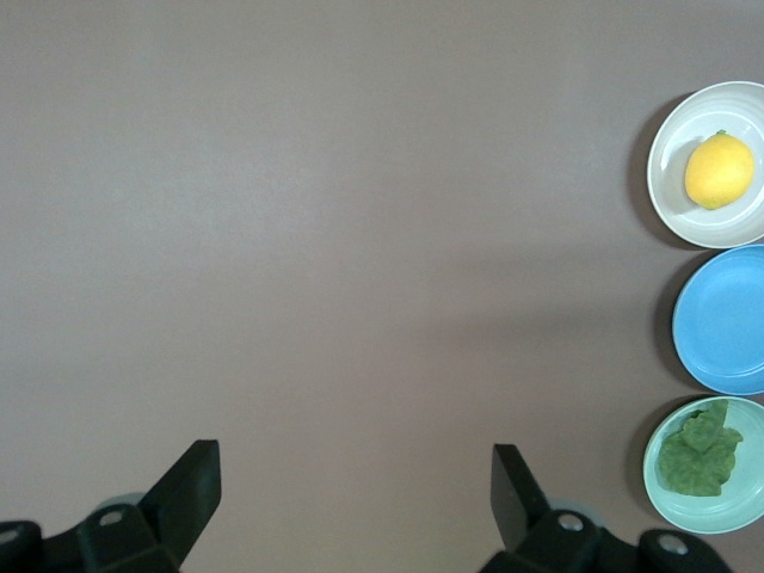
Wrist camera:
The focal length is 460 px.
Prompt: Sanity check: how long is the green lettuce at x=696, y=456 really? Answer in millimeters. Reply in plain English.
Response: The actual length of the green lettuce at x=696, y=456 is close to 138 millimeters.

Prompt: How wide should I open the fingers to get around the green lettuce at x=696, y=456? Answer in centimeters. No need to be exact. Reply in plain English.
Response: The real width of the green lettuce at x=696, y=456 is roughly 10 centimeters.

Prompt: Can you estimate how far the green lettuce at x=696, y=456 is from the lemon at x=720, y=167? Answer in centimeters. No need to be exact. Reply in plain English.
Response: Measured in 3D, the distance from the lemon at x=720, y=167 to the green lettuce at x=696, y=456 is 39 centimeters.

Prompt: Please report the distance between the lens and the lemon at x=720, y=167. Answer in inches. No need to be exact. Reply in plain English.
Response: Relative to the camera, the lemon at x=720, y=167 sits at a depth of 21 inches.

